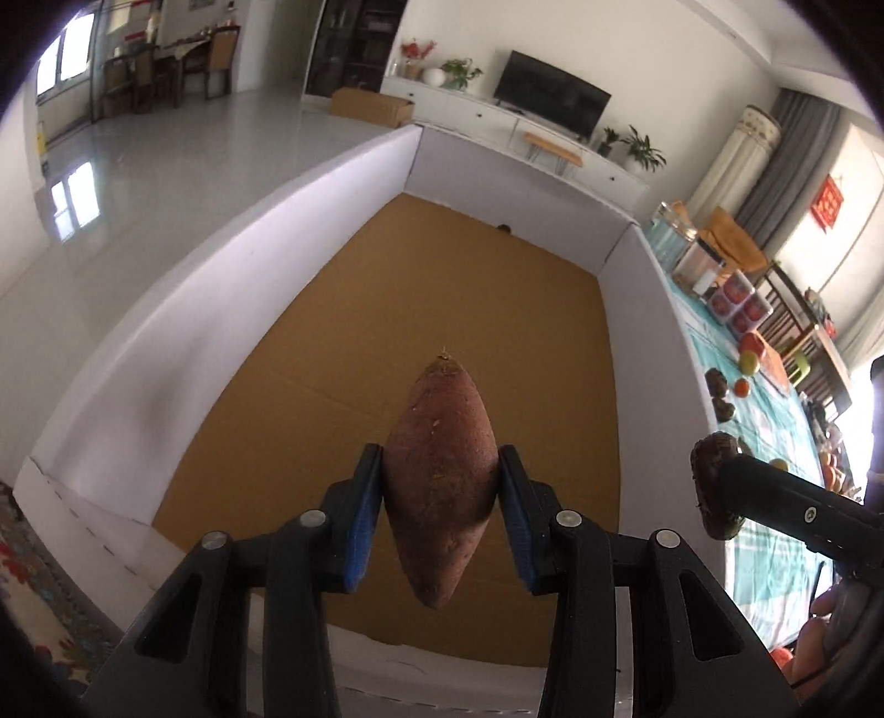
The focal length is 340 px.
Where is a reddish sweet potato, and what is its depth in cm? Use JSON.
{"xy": [441, 475], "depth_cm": 9.0}
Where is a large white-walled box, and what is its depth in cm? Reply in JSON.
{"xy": [310, 210], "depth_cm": 19.7}
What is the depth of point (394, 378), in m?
0.225
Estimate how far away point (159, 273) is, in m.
0.915
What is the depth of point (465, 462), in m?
0.093
